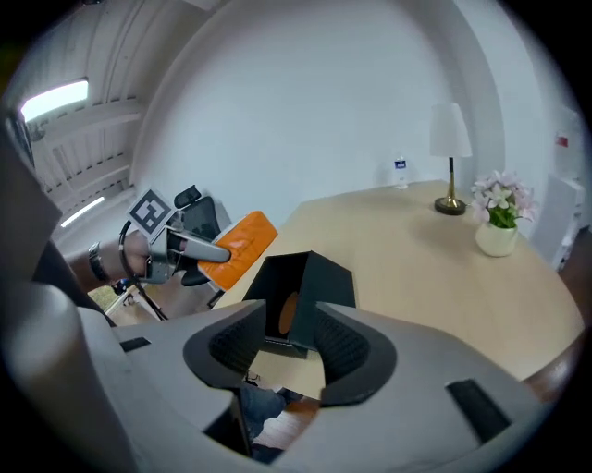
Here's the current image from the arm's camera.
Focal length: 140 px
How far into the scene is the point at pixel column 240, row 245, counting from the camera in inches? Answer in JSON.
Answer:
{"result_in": 8.6}
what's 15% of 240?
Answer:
It's 36
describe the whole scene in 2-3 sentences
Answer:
A light wood table stands against a white wall, with a dark open box near the camera and a lamp, a potted plant and a clear bottle farther back. On the left, a hand-held gripper with a square black-and-white marker is holding an orange item. Behind it there's a dark office chair and a white ceiling with strip lights.
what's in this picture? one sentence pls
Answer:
A wrist or gripper camera view of a light wood table with a dark open box, a lamp and a pot of flowers, while another gripper holds an orange object on the left.
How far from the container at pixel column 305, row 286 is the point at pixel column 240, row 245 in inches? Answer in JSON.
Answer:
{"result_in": 5.2}
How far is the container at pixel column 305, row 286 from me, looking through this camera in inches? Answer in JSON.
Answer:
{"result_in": 9.4}
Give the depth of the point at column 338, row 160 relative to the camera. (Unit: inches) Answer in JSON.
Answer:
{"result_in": 31.6}
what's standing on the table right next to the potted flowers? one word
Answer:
Lamp
